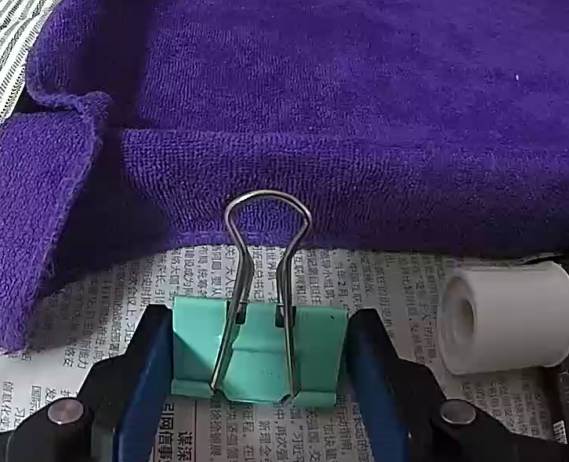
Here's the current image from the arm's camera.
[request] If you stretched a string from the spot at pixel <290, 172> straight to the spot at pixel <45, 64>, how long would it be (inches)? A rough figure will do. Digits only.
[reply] 3
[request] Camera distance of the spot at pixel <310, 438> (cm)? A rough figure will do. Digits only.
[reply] 11
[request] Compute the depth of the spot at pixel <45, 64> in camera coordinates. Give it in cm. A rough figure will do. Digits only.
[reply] 12
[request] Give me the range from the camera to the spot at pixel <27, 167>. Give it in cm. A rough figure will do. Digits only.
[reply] 10
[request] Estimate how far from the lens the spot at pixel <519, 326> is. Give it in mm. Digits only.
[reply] 106
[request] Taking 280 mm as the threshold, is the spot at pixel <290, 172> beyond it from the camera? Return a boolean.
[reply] False
